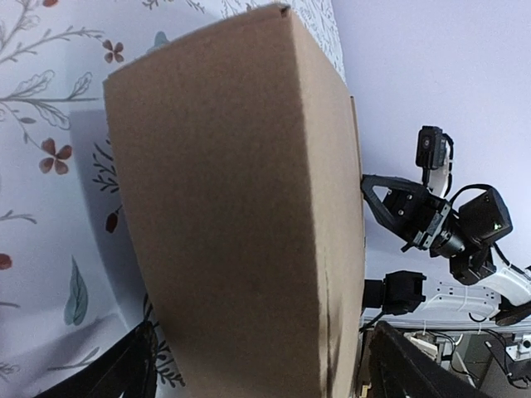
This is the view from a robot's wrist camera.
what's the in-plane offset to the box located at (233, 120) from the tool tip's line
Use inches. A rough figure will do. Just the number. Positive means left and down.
+0, -3

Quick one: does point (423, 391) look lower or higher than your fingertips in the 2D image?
lower

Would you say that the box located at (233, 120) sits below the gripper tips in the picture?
no

